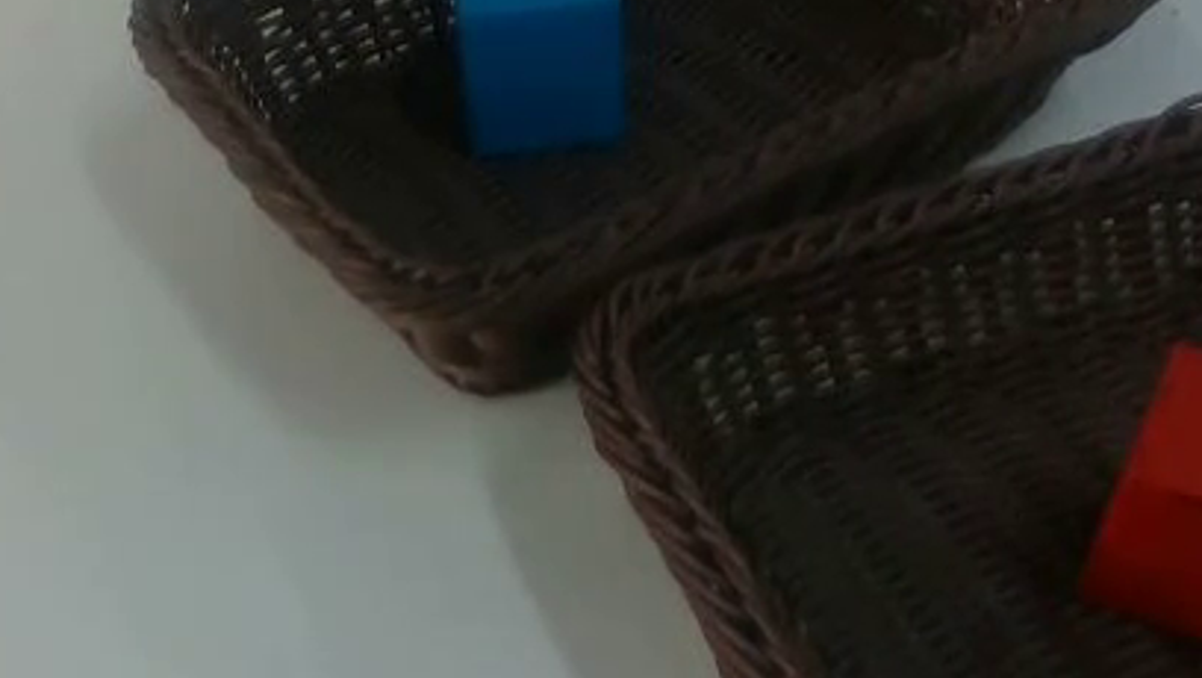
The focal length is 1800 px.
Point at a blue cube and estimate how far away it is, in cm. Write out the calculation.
Position in the image: (540, 36)
Opposite edges: (454, 48), (622, 34)
Span in pixels = √((622 - 454)² + (48 - 34)²) = 169 px
True span ≈ 5.1 cm
Distance = focal length · true span / span in pixels = 1800 · 5.1 / 169 = 54.3 cm
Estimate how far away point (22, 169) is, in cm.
62.1
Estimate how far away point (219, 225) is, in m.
0.60
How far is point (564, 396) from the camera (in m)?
0.54
